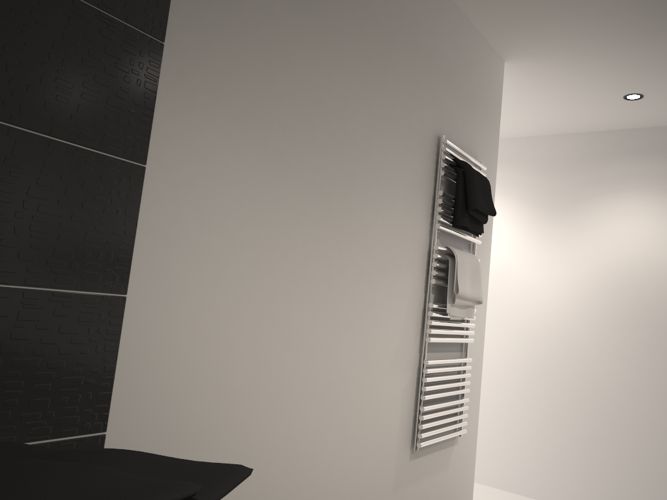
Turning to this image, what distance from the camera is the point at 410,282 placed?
2.25m

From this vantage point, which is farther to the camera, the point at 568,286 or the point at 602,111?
the point at 568,286

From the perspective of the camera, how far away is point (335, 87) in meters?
1.82

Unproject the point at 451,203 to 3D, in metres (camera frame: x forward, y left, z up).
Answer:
(2.56, -0.52, 0.12)

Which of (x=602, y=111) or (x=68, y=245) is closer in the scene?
(x=68, y=245)

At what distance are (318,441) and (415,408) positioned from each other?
65cm

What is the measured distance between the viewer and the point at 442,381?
2.52 m

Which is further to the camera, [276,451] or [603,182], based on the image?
[603,182]

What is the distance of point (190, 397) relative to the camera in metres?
1.36

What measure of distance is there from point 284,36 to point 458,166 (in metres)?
1.16

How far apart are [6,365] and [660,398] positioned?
12.2 ft

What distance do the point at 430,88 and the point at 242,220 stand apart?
1222 millimetres

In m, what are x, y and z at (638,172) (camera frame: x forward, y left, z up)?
(3.83, -2.02, 0.39)

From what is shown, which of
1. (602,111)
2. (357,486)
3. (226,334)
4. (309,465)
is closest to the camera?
(226,334)

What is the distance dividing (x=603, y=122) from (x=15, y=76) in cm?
370

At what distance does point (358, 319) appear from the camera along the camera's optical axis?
1.95 metres

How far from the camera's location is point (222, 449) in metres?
1.45

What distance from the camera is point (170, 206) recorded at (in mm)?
1304

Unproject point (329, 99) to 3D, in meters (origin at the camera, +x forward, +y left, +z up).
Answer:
(1.80, 0.01, 0.41)

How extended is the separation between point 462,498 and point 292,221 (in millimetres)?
1816

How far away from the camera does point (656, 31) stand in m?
2.63

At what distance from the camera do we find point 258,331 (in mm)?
1551

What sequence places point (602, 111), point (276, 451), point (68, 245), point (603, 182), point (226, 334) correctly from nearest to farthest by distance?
1. point (68, 245)
2. point (226, 334)
3. point (276, 451)
4. point (602, 111)
5. point (603, 182)
